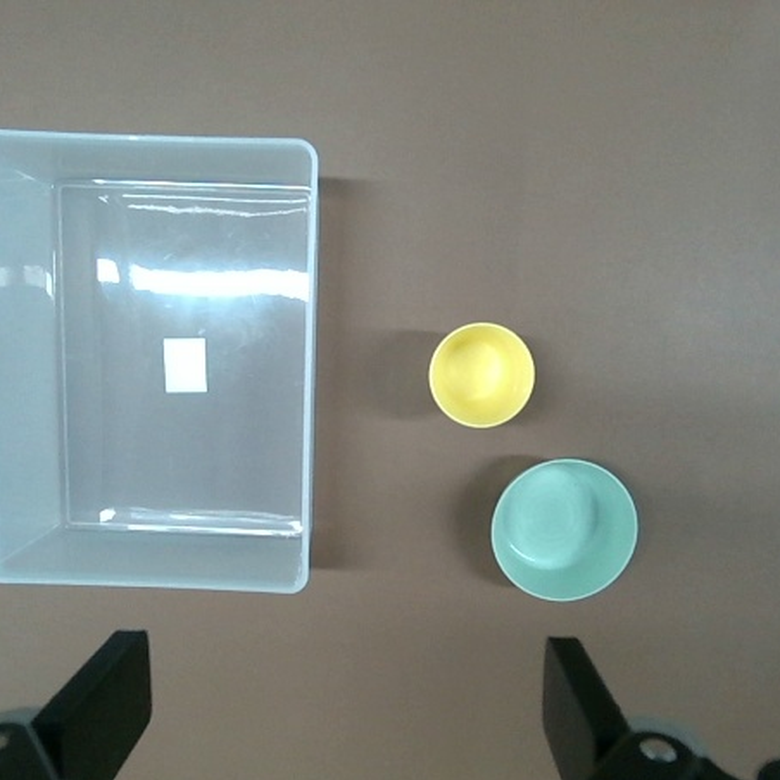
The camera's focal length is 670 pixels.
What's the planar correction from the current tool axis to the yellow cup at 482,366? In m, please. Answer: 0.087 m right and 0.073 m up.
what's the forward distance to the yellow cup at 482,366 from the fingertips along the gripper's pointing direction
In m, please. Answer: 0.408 m.
